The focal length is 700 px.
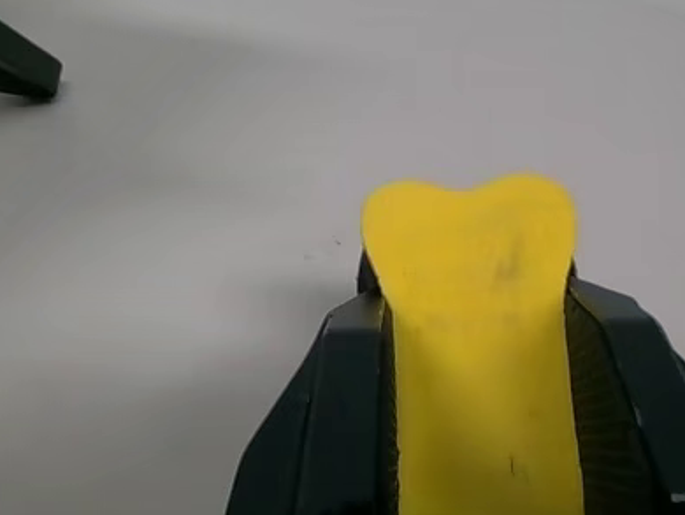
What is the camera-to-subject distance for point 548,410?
0.087 metres

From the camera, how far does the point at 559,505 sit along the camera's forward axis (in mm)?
81

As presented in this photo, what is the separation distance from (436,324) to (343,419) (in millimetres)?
30

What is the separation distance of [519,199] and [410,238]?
19 mm

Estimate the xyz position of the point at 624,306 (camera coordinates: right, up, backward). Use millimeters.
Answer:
(35, -6, -83)

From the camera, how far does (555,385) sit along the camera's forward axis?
0.089 m

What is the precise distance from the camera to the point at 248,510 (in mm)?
64

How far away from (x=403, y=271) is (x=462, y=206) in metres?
0.015

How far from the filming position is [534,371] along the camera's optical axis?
0.090 meters

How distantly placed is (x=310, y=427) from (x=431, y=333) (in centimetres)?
3.1

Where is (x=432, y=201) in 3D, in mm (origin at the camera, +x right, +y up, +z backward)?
(14, 9, -107)

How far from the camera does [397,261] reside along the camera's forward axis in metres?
0.101

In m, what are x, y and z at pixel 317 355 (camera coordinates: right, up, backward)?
(-0.003, -0.011, -0.079)

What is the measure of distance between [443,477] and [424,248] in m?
0.033

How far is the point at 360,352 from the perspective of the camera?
0.077 m

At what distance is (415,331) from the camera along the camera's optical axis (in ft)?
0.310

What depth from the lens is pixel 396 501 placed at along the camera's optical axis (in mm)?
76
